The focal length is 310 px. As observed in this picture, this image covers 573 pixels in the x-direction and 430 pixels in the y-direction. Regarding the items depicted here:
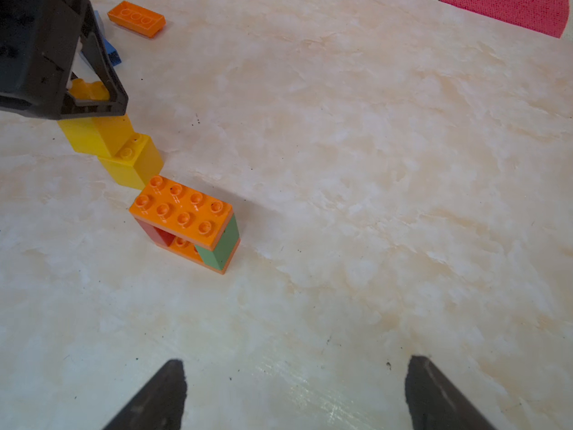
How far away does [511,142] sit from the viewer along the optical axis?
0.334 m

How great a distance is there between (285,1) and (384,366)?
1.498ft

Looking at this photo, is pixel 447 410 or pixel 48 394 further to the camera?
pixel 48 394

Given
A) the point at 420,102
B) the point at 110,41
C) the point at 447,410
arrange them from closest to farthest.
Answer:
the point at 447,410
the point at 420,102
the point at 110,41

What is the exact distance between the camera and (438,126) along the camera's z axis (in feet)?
1.113

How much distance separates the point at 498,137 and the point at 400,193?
146mm

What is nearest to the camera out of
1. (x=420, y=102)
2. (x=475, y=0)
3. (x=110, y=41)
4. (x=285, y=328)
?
(x=285, y=328)

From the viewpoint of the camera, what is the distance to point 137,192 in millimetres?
286

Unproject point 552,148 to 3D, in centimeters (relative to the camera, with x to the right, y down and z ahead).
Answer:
(29.7, -6.9, 33.2)

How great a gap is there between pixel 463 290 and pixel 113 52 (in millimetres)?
432

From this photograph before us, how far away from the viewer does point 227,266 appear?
256 millimetres

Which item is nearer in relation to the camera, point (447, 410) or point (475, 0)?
point (447, 410)

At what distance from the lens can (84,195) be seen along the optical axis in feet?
0.924

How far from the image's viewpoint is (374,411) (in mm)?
215

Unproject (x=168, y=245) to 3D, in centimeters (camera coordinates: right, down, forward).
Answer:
(-9.5, 2.2, 25.1)

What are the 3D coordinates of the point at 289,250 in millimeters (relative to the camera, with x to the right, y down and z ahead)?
(3, 28, 266)

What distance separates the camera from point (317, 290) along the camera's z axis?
9.89 inches

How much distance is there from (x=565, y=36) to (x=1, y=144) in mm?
749

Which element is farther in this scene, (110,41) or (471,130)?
(110,41)

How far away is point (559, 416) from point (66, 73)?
0.366 metres

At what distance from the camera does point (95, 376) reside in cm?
21.9

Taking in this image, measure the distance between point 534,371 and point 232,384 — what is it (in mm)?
224

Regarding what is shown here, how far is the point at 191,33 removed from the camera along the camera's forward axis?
0.394 m
